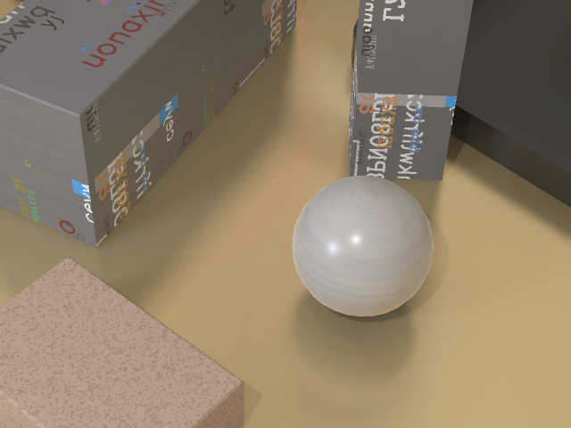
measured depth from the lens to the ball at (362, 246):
427 millimetres.
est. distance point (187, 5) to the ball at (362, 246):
140 millimetres.
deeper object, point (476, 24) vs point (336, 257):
Point (476, 24).
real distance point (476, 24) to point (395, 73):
146 millimetres.
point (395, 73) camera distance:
482 millimetres.
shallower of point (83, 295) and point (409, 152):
Point (83, 295).
